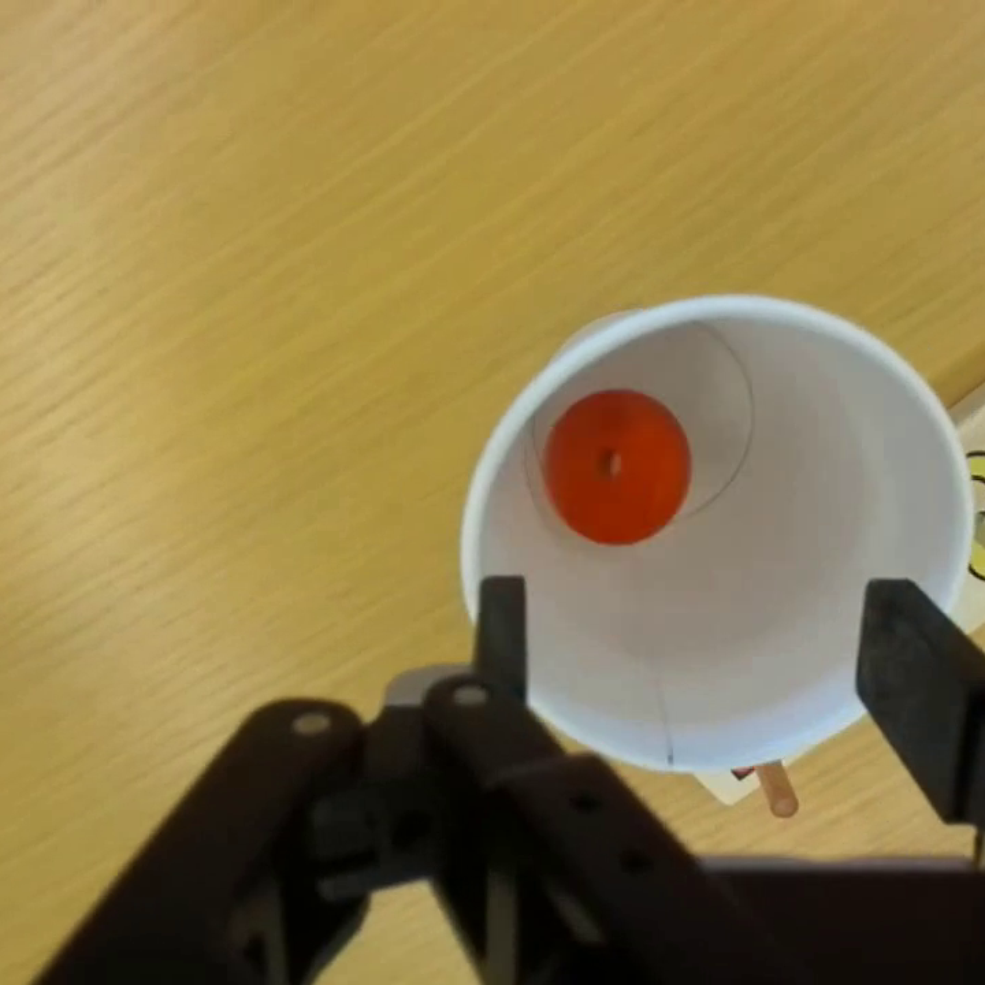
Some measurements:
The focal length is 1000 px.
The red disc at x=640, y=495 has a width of 37 mm.
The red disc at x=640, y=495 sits 249 mm from the camera.
